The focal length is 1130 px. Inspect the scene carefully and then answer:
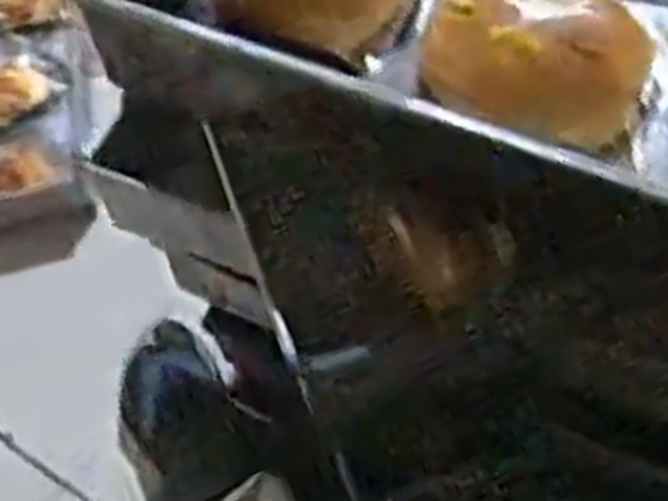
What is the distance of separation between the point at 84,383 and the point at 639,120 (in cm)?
75.9

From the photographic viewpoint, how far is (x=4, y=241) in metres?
1.270

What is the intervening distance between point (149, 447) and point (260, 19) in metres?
0.620

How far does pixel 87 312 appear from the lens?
1160 mm

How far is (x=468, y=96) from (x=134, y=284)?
27.79 inches

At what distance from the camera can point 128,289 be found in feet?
3.790

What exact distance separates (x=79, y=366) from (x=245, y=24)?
0.643 m

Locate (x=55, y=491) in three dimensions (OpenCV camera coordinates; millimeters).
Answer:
(-268, 232, 1131)

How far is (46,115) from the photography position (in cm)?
130.6

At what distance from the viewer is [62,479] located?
1.102 meters

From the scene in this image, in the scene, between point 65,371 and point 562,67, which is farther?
point 65,371

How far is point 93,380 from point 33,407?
2.54 inches

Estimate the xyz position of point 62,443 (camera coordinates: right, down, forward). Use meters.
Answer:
(-0.257, 0.182, 1.108)

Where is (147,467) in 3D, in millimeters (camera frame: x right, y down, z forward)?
(-173, 201, 1084)

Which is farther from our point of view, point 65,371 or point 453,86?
point 65,371

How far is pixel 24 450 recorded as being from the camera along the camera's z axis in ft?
3.656

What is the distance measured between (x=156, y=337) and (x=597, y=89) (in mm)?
699

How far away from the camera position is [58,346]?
3.770ft

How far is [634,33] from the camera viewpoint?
1.665 ft

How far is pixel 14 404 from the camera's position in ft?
3.729
